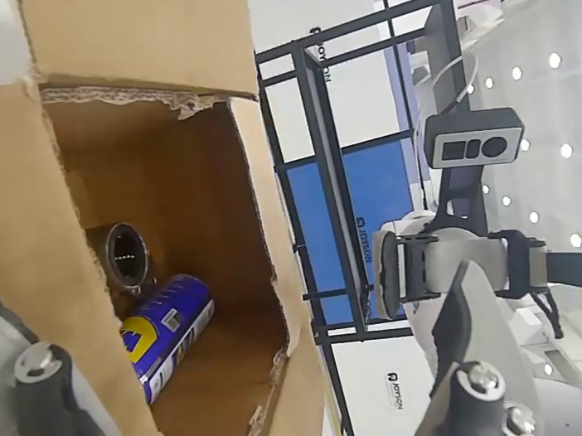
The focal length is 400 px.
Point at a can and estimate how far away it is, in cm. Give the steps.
Location: (169, 320)
Opposite edges: (133, 313), (186, 350)
Apparent span = √((186 - 133)² + (350 - 313)²) = 65 px
Real span ≈ 5.6 cm
Depth = focal length × real span / apparent span = 400 × 5.6 / 65 = 34.5 cm
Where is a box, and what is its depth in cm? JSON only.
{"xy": [240, 402], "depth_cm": 29.4}
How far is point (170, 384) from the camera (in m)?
0.338
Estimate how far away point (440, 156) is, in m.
0.308
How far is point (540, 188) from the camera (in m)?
5.372
